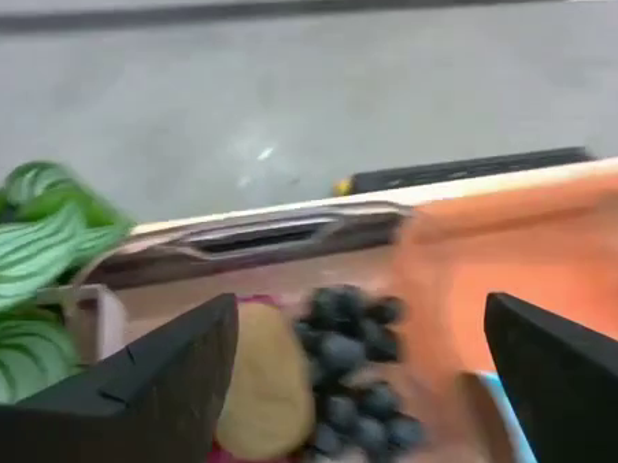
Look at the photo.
Find the depth of the point at (340, 425). 22.4 centimetres
Let me know how far beyond the point at (77, 397) the point at (359, 241) sits along the viewing direction. 24.6 centimetres
Is it the point at (324, 306) or the point at (369, 247) that's farther from the camera? The point at (369, 247)
Find the distance between the point at (491, 184) and the camera. 28.1 centimetres
From this vantage point, how far off is the point at (298, 358)? 21.1 centimetres
